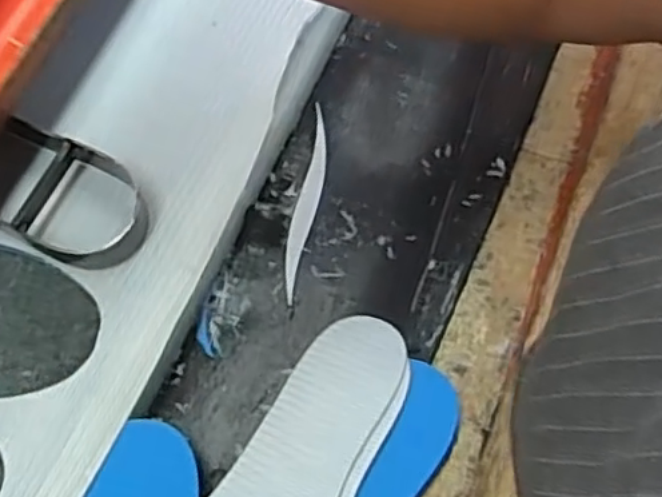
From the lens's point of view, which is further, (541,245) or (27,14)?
(541,245)

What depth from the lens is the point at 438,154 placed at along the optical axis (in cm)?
53.2

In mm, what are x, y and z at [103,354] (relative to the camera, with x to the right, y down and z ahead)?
(-129, 60, 455)

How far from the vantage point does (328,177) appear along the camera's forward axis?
1.759 feet

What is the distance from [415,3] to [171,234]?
0.209 m

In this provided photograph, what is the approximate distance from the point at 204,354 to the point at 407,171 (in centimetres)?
17.7

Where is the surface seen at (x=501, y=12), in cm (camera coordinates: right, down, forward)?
(8.0, -11.1, 37.6)

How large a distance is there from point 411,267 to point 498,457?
124mm

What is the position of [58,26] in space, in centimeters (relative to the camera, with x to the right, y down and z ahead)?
(-15.7, -12.8, 45.0)

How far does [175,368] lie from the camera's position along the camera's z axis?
49.4 centimetres

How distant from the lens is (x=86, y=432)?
0.440m

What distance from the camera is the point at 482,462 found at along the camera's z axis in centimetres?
45.3

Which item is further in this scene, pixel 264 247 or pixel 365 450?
pixel 264 247

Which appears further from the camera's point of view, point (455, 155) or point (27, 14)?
point (455, 155)

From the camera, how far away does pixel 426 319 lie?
48.6 cm

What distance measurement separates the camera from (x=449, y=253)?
49.8 centimetres

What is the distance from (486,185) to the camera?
0.513 m

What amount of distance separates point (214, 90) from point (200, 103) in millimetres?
13

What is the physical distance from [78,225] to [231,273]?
0.101 meters

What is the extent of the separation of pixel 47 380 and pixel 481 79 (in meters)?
0.333

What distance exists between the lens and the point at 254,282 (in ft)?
1.676

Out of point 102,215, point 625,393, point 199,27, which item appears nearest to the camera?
point 625,393

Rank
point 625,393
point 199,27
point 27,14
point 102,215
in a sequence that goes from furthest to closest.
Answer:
point 199,27 > point 102,215 > point 27,14 > point 625,393
